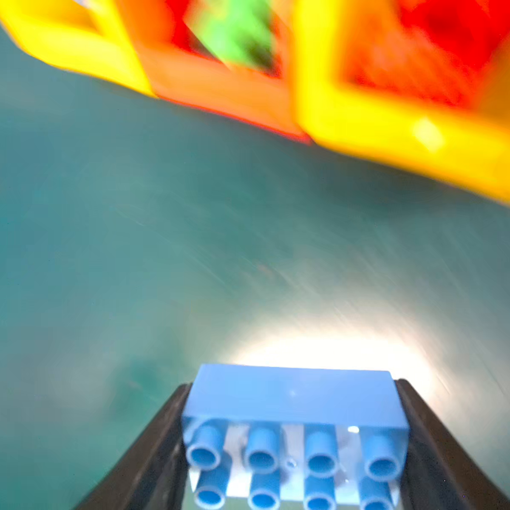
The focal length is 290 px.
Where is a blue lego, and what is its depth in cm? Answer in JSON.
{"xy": [292, 434], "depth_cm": 7.4}
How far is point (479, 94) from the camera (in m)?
0.16
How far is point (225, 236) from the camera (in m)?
0.23
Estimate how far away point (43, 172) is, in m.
0.29
